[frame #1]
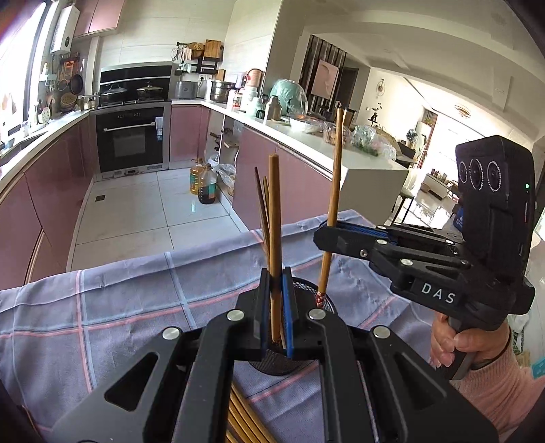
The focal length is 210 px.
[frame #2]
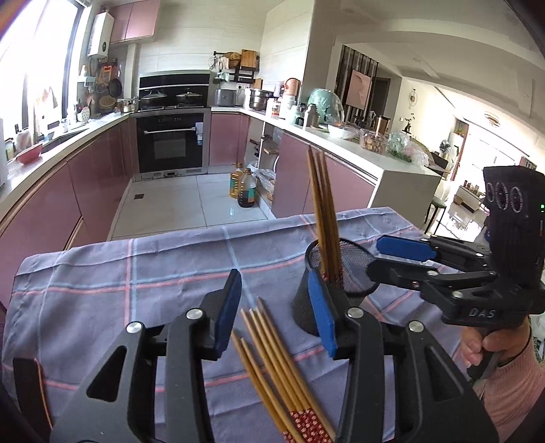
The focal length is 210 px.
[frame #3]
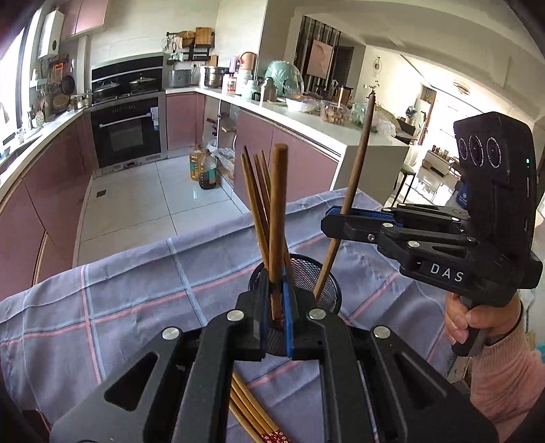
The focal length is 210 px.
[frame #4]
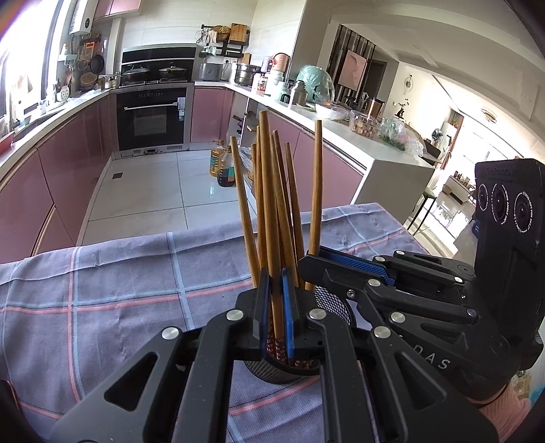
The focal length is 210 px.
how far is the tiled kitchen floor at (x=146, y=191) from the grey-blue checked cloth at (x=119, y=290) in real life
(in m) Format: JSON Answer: {"result_m": 1.57}
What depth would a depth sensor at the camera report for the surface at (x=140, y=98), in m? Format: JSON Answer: {"result_m": 1.49}
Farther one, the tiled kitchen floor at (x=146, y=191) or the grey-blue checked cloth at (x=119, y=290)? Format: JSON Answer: {"result": "tiled kitchen floor"}
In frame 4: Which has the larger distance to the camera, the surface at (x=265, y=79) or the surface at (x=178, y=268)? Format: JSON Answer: {"result": "surface at (x=265, y=79)"}
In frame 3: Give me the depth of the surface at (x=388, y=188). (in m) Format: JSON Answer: {"result_m": 1.04}
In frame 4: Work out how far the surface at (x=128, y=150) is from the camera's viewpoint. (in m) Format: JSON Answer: {"result_m": 1.78}
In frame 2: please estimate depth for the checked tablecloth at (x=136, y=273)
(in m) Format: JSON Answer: {"result_m": 0.26}
